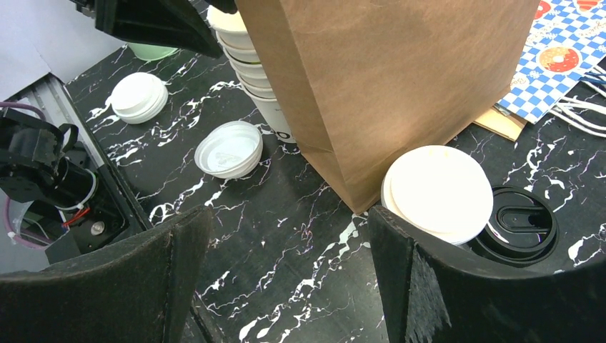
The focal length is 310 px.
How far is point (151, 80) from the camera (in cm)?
50.8
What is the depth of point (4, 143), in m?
0.328
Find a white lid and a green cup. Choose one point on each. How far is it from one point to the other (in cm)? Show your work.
White lid: at (440, 185), depth ≈ 25.9 cm
Green cup: at (148, 53), depth ≈ 56.4 cm
Difference across the image ≈ 46.2 cm
Depth difference = 56.4 − 25.9 = 30.5 cm
Total distance = √(difference across the image² + depth difference²) = √(46.2² + 30.5²) = 55.4 cm
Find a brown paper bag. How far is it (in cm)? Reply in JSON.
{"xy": [388, 69], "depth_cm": 19.8}
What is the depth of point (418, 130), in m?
0.287
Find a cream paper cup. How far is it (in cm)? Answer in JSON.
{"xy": [268, 105], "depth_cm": 35.2}
